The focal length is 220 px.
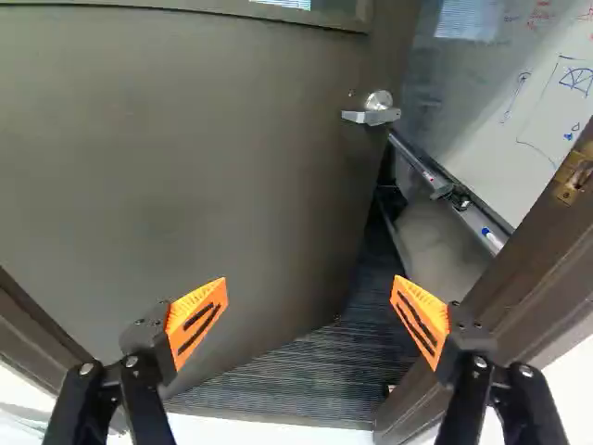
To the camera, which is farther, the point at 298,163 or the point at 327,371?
the point at 327,371

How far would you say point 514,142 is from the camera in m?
0.699

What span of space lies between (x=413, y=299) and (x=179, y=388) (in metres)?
1.121

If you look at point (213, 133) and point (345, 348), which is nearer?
point (213, 133)

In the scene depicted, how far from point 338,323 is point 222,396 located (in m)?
0.614

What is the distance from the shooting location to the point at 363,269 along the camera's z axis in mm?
1467

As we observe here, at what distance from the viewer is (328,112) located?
0.536 metres

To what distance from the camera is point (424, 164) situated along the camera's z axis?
3.913ft

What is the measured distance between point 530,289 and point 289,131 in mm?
524

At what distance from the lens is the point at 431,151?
1.177 m

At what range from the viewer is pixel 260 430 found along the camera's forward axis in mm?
819

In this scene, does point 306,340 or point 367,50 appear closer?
point 367,50

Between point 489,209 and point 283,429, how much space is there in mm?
1116

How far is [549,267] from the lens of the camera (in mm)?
280

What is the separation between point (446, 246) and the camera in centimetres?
117.6

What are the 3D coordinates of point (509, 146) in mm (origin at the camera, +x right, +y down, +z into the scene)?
(680, -284, 720)

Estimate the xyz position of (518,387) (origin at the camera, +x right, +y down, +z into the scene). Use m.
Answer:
(0.094, 0.068, 0.093)
